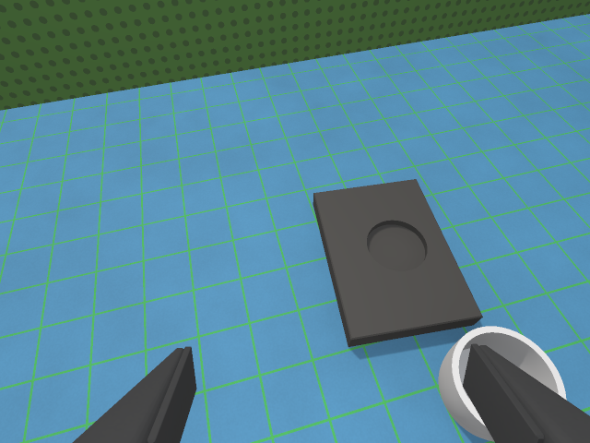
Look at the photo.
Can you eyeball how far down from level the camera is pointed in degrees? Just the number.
55
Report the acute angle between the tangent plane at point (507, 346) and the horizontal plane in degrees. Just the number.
87
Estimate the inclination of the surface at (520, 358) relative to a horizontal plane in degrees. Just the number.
86
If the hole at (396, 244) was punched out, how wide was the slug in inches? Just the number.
1.1
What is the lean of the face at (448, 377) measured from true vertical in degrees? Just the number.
0
